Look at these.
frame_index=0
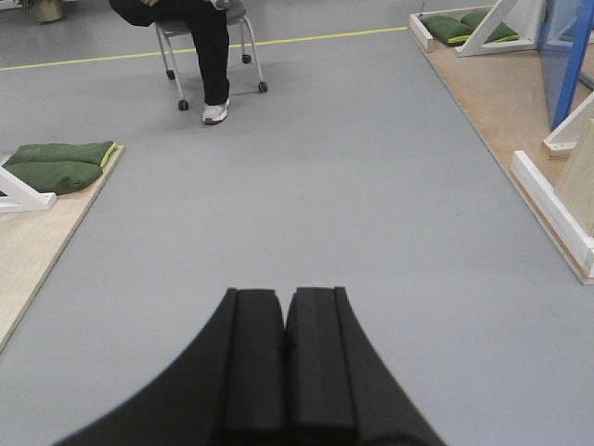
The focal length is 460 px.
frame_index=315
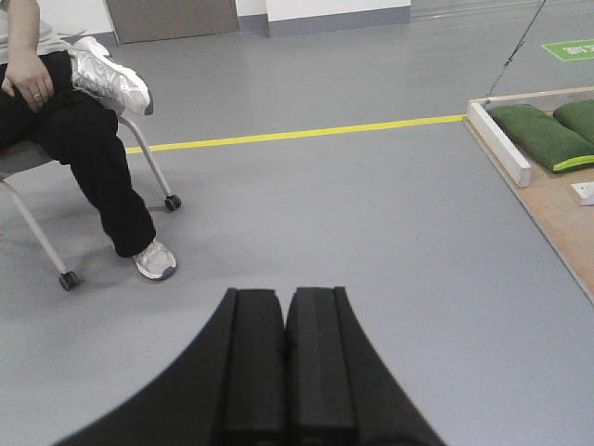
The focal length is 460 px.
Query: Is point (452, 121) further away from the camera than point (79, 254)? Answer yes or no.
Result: yes
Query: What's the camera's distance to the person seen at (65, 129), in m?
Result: 1.17
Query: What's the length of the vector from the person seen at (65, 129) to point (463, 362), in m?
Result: 1.12
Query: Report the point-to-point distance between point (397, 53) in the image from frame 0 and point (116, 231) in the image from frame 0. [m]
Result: 1.99
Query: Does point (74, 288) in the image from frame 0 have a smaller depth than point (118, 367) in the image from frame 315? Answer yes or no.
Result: no
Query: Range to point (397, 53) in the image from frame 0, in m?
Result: 2.79
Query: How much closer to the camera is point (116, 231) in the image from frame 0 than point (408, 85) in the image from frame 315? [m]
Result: 0.71
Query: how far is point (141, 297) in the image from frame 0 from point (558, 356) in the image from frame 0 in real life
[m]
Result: 1.09
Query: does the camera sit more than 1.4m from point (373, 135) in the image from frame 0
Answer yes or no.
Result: yes
